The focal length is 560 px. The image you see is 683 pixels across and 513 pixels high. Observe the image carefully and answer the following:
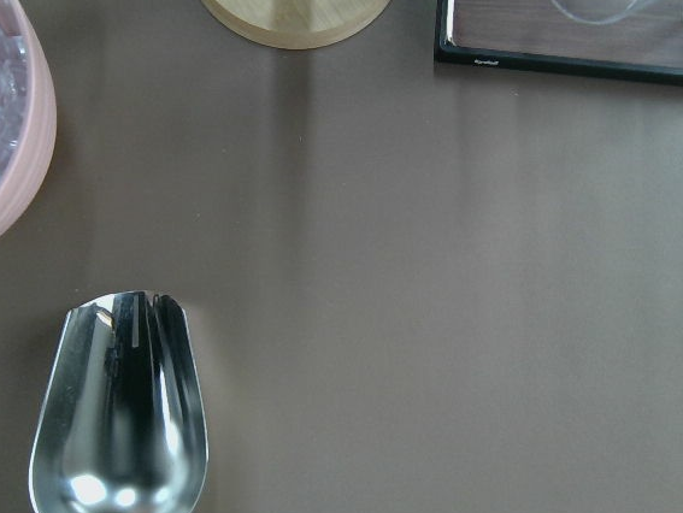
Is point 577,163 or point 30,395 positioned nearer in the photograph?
point 30,395

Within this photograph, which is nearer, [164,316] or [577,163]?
[164,316]

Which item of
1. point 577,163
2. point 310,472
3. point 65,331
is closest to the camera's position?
point 65,331

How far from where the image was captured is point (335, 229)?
356 millimetres

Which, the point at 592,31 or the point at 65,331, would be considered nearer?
the point at 65,331

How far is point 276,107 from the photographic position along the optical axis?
36.2 cm

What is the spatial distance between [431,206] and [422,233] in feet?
0.061

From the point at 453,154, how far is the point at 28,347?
0.293 m

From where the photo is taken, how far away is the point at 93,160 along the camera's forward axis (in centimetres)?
35.3

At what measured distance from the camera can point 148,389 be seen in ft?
1.049

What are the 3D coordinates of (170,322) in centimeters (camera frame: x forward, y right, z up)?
(33.1, -10.2, -3.9)

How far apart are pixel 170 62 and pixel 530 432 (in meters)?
0.330

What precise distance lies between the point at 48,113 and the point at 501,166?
268mm

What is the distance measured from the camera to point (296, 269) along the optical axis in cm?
35.3

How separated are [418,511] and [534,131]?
0.829 feet

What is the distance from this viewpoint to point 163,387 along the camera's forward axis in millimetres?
321

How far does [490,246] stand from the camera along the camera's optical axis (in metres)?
0.360

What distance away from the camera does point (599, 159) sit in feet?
1.208

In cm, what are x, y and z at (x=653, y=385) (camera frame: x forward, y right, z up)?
(35.5, 19.9, -8.3)

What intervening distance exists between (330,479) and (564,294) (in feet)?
0.618

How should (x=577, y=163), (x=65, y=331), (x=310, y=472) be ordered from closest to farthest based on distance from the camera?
(x=65, y=331) → (x=310, y=472) → (x=577, y=163)

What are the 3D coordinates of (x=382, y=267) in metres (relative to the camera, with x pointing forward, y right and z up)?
(0.355, 0.026, -0.007)

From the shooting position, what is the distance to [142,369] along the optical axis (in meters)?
0.323
